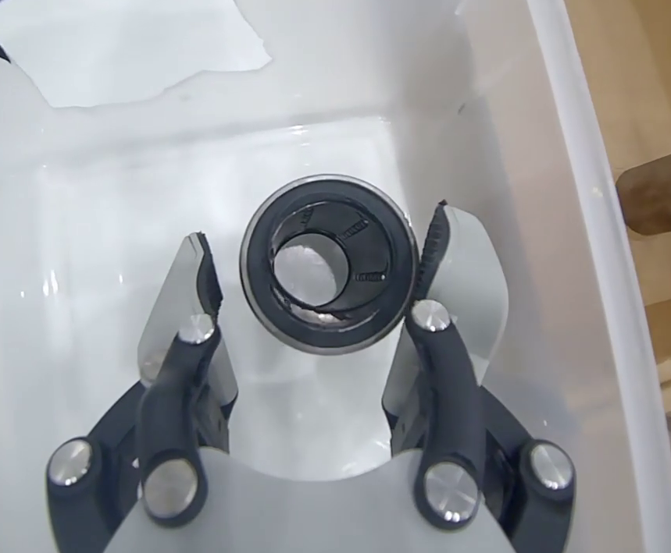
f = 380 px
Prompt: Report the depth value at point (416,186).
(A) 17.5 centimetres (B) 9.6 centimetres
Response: A

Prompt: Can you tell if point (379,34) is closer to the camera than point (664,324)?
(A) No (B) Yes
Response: B

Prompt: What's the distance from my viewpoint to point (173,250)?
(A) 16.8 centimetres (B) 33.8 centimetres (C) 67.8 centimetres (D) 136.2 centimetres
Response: A

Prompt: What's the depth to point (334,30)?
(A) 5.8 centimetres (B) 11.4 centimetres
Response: B

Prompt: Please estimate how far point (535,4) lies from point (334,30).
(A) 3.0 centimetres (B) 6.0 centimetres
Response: B

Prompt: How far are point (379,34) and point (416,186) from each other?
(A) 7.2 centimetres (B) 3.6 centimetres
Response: A

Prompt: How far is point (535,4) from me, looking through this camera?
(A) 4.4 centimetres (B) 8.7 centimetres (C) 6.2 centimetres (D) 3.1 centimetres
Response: B

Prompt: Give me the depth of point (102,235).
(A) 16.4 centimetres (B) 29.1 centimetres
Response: A

